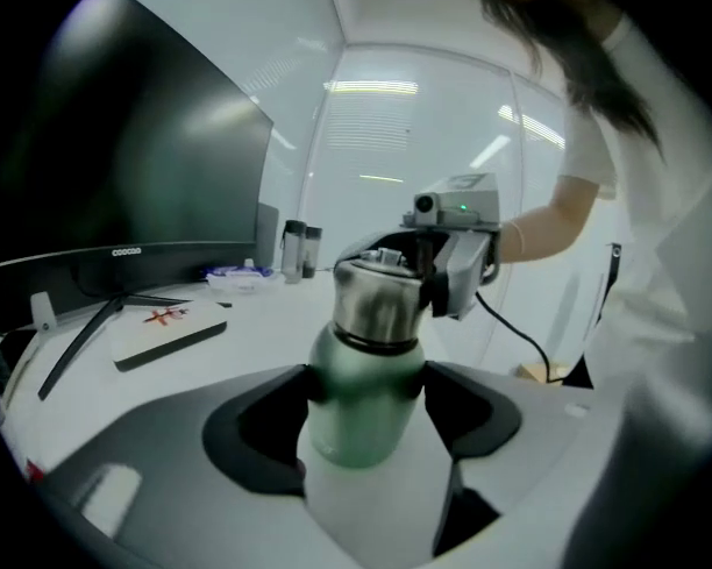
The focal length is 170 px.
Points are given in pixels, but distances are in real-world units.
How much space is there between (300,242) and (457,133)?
3.182ft

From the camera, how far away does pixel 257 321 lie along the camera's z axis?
0.274 m

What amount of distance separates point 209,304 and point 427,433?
325mm

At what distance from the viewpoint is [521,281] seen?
0.736 m

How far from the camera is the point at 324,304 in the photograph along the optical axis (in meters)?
0.415

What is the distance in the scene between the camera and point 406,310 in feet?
0.281

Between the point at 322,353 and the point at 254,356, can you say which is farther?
the point at 254,356

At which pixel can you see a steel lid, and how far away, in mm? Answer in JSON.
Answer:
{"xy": [376, 299], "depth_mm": 82}

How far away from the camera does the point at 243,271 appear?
429mm

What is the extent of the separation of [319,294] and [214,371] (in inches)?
13.62

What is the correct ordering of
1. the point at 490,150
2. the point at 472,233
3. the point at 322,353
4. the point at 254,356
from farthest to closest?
the point at 490,150 → the point at 254,356 → the point at 472,233 → the point at 322,353

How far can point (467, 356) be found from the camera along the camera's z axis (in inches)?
34.56

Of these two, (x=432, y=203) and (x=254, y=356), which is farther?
(x=254, y=356)

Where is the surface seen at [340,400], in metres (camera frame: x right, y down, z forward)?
(-0.009, 0.066, 0.089)

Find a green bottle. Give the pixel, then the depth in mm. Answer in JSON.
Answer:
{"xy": [356, 410], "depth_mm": 88}

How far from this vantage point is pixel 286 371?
0.094 meters

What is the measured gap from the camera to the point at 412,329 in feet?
0.305

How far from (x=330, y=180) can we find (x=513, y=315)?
1.251 m

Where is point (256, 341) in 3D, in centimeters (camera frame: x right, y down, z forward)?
(-13.9, 8.0, 22.1)
